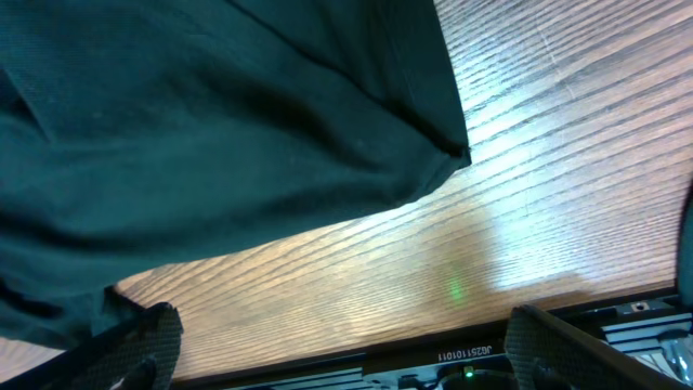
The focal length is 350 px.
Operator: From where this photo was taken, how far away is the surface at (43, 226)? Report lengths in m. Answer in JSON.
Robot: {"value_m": 0.237}
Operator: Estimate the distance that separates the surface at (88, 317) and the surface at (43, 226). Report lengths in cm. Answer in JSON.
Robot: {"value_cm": 15.4}
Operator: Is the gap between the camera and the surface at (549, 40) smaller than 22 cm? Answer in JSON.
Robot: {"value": true}
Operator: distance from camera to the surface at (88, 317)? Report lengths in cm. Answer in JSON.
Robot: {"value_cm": 34.3}
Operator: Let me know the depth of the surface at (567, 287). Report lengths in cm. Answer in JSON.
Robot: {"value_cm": 25.1}
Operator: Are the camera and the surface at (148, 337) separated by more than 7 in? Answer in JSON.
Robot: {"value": false}
